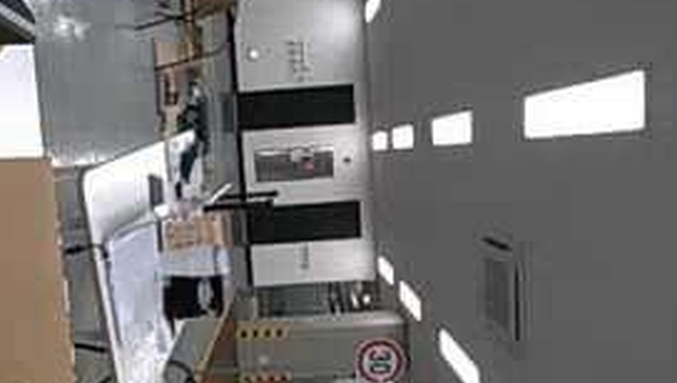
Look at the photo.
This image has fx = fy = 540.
<question>How far into the scene is the point at 474,33, counting from the camera in meters? Round it.</question>
<answer>4.8 meters.</answer>
<question>I want to know how far the point at 454,46 is from the point at 635,371. (Unit: meters) Round it.</question>
<answer>3.5 meters.</answer>
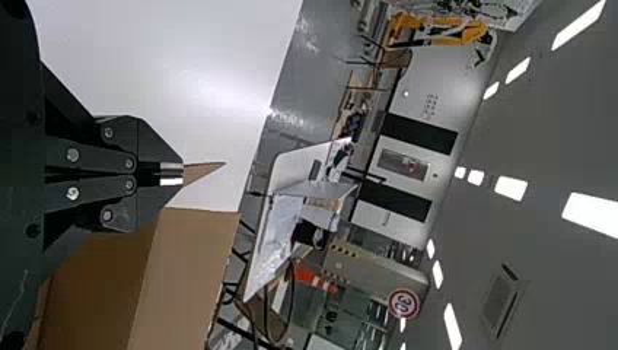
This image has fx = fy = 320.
<question>How far into the scene is the point at 424,28, counting from the camera in meters? Round it.</question>
<answer>5.5 meters.</answer>
<question>I want to know how far the point at 490,232 is from the point at 547,168. (Unit: meters) Round it.</question>
<answer>1.5 meters.</answer>
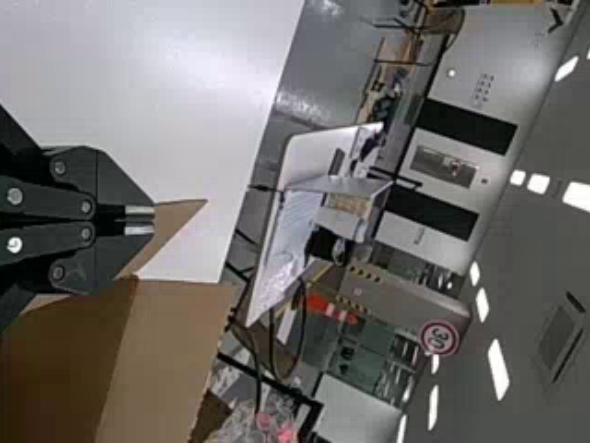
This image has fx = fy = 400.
<question>How far into the scene is the point at 233,120, counting from the camera in meters? Round it.</question>
<answer>0.5 meters.</answer>
<question>I want to know how far the point at 583,305 is from the point at 329,390. (Unit: meters) Round it.</question>
<answer>7.9 meters.</answer>
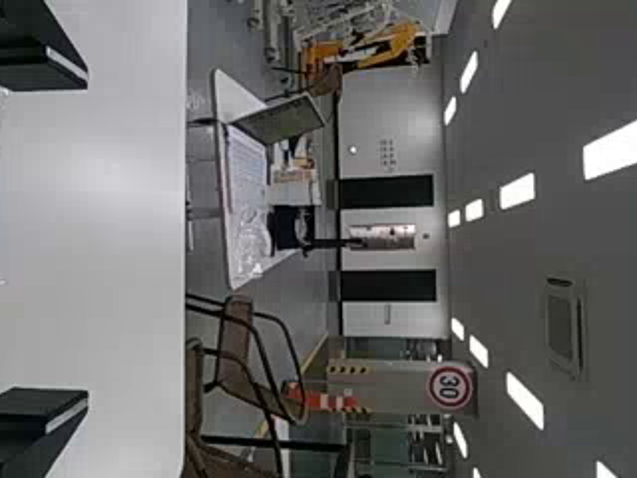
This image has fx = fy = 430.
<question>How far into the scene is the point at 594,138, counting from the camera in meters? Round it.</question>
<answer>3.4 meters.</answer>
<question>I want to know how far the point at 612,188 is from the point at 570,36. (Unit: meters) Round it.</question>
<answer>1.5 meters.</answer>
